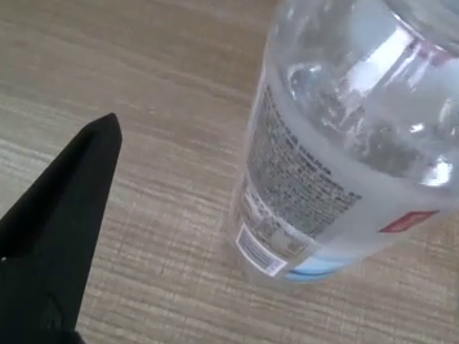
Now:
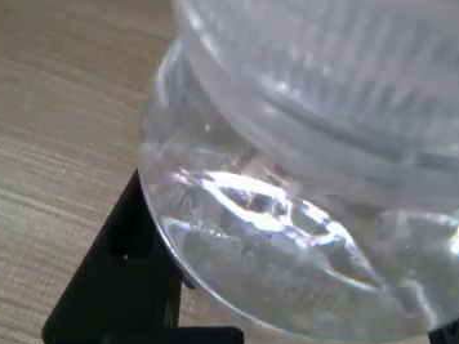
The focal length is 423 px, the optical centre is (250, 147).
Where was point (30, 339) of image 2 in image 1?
hidden
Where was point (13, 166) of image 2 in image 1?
[24, 123]
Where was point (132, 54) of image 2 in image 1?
[132, 19]
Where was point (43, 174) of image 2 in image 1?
[52, 130]
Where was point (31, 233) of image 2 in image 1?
hidden
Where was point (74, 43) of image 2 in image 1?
[76, 8]
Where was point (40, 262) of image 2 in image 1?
hidden
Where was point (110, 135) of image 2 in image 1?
[114, 94]
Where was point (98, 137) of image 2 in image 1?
[103, 96]
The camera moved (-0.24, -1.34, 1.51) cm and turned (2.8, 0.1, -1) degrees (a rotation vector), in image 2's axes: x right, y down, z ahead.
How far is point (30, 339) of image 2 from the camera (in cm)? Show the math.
Same point in image 1: hidden, so can't triangulate
Depth by eye ≈ 17.6 cm
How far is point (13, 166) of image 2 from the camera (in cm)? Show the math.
Same point in image 1: (24, 123)
Lens distortion: small
Corrected for the turn = (24, 123) rotated by (-2.8, -0.1, 1) degrees = (24, 140)
Shift in y = 140 - 166 = -26 px
Pixels from centre = 140 - 147 = -7 px
Depth = (focal length × move down - pixels from centre × move ahead) / shift = (423 × (-1.34) - (-7) × 1.51) / (-26) = (-566.82 - (-10.57)) / (-26) = -556.25 / (-26) = 21.4 cm
